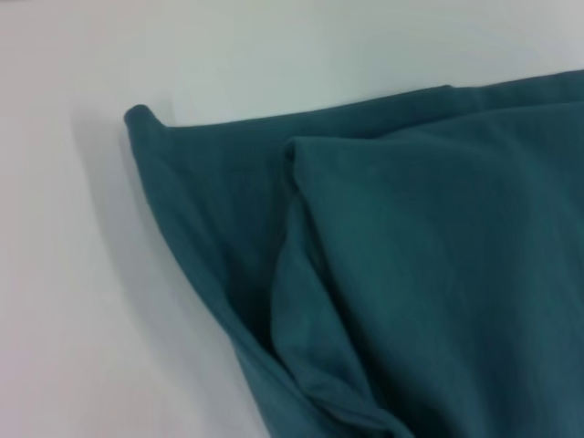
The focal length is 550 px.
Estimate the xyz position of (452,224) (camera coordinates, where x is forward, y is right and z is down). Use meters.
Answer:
(0.229, 0.068, 0.000)

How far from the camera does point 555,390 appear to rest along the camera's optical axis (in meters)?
0.217

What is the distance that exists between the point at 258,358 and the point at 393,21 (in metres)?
0.200

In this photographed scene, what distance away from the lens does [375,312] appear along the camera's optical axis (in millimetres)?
206

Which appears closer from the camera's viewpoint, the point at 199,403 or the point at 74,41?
the point at 199,403

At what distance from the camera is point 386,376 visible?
0.670 feet

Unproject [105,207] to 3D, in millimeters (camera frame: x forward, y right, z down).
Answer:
(233, -75, -6)

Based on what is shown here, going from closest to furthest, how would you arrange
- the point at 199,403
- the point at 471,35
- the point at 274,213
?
the point at 199,403, the point at 274,213, the point at 471,35

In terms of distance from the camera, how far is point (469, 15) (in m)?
0.317

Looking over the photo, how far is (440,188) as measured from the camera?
0.233m

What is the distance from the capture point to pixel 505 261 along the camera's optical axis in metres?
0.232

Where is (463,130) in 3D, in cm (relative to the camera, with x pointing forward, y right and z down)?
(25.4, 8.0, -4.2)

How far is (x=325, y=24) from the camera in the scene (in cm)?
29.5

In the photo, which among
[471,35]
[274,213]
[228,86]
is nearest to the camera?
[274,213]

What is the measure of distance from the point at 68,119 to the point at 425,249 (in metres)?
0.163

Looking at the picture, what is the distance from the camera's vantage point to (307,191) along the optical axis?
0.217 meters

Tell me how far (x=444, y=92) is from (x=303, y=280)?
0.134 metres

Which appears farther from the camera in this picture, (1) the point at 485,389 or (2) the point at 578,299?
(2) the point at 578,299

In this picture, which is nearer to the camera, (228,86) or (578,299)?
(578,299)

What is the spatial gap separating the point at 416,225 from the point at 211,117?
10.7 cm

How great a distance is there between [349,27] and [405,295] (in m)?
0.157

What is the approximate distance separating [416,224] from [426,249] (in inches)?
0.42

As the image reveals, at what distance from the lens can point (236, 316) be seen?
0.712 ft
